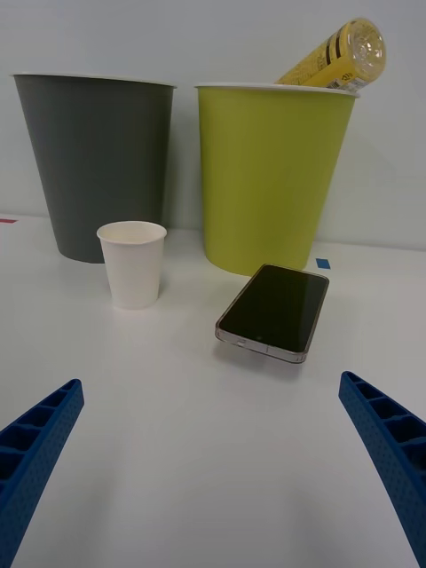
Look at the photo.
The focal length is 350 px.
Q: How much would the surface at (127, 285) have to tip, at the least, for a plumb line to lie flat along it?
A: 10 degrees
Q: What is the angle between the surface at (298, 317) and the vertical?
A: 89 degrees
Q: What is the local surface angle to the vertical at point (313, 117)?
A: 9 degrees
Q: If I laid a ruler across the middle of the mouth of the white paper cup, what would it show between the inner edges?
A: 2.5 inches
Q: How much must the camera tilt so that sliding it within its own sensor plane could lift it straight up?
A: 27 degrees
